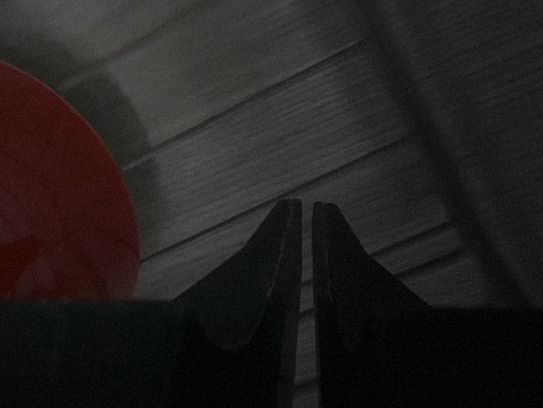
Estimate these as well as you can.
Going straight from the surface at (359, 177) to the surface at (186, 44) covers 7.2 cm.
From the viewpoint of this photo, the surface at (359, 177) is 20.8 cm away.
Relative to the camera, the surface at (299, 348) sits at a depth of 23.9 cm.
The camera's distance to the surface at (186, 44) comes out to 19.7 cm.
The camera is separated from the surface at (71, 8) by 19.8 cm.
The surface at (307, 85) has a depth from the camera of 19.7 cm.
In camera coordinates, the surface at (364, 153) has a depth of 20.4 cm.
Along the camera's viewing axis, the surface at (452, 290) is 22.1 cm out.
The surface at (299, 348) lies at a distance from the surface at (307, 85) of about 10.2 cm.
